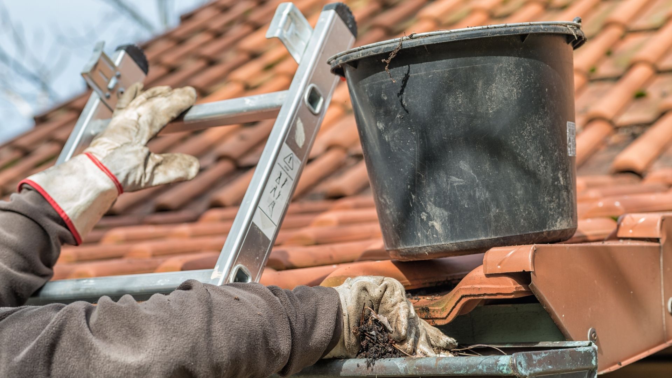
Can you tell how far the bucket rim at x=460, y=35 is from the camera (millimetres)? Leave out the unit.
1108
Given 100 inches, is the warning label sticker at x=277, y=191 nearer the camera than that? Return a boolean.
true
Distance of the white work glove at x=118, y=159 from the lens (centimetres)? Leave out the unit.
131.6
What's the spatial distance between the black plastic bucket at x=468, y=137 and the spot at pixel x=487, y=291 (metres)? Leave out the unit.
0.183
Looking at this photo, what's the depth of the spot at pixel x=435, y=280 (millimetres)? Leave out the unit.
1251
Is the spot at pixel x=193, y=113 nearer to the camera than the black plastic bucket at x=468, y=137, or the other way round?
black plastic bucket at x=468, y=137
